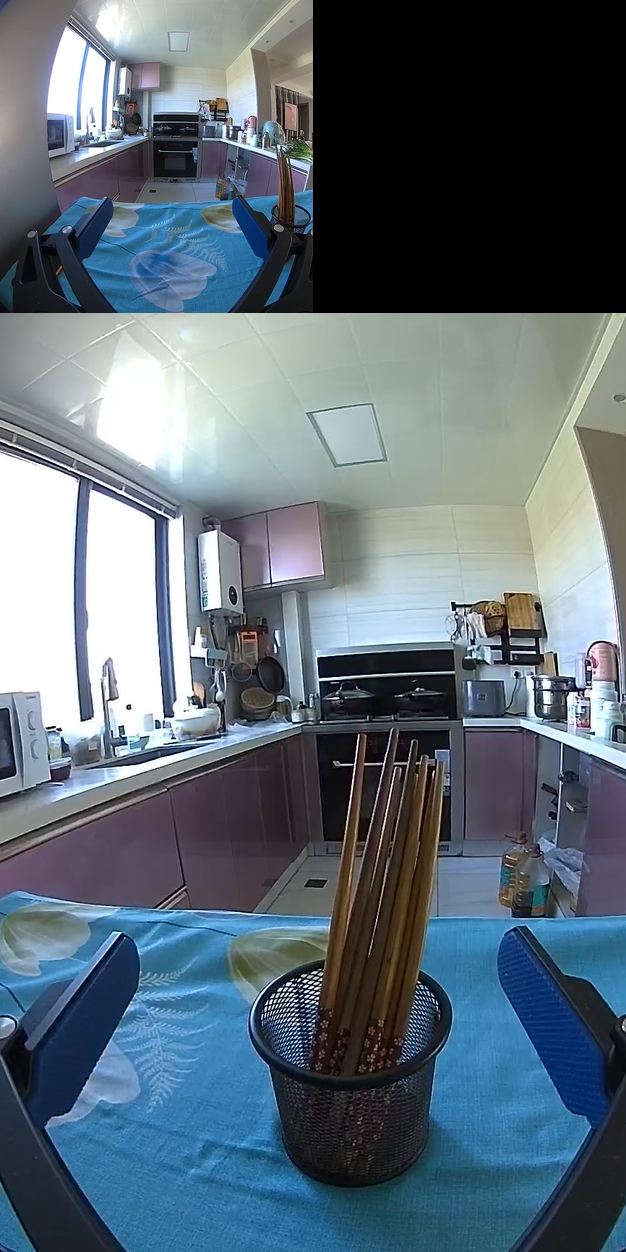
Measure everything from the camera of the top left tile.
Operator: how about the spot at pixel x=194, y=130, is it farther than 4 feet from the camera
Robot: Yes
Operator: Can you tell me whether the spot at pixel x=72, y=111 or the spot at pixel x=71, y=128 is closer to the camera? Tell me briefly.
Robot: The spot at pixel x=71, y=128, by the look of it.
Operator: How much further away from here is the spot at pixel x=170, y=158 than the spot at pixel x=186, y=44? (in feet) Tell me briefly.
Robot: Looks like 2.4 feet.
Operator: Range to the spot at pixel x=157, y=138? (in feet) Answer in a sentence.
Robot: Its depth is about 8.0 feet.
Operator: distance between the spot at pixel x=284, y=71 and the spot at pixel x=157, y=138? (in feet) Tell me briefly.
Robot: Straight line: 9.5 feet.
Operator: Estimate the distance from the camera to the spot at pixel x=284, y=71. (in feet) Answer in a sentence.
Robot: It's about 5.6 feet away.
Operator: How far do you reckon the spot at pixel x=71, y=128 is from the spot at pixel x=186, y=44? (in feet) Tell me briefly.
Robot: Roughly 6.6 feet.
